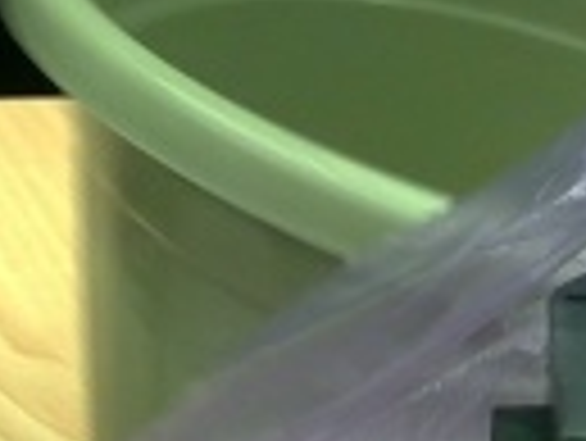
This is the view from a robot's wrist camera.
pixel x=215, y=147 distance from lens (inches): 6.3
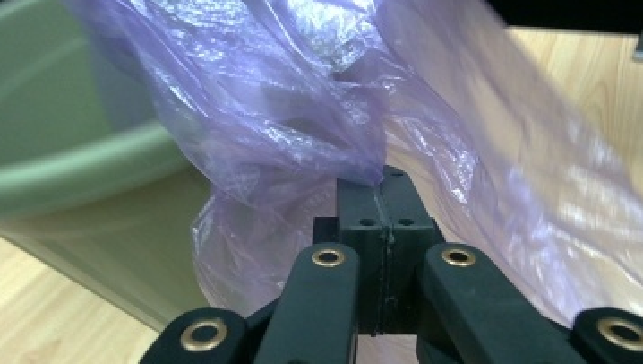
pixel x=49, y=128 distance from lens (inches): 9.2
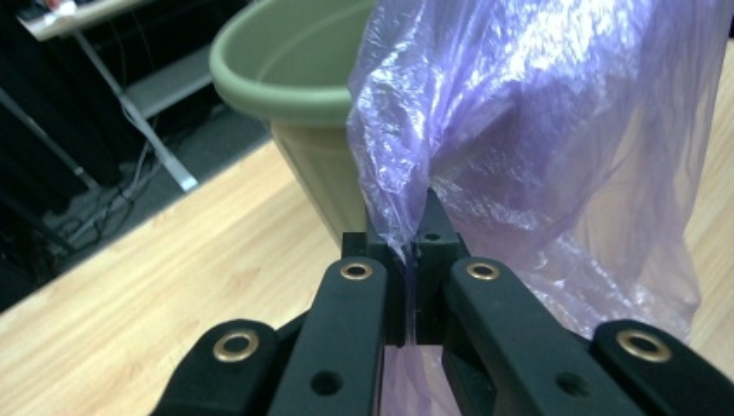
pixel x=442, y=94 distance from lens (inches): 4.4
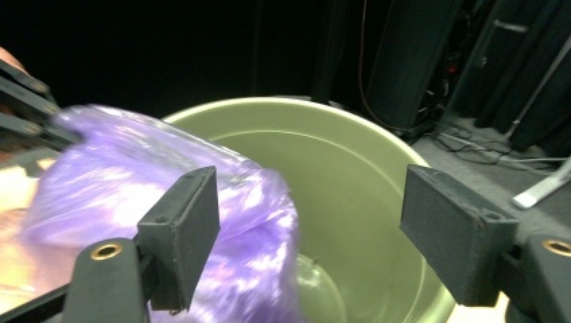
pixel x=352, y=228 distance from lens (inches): 11.1
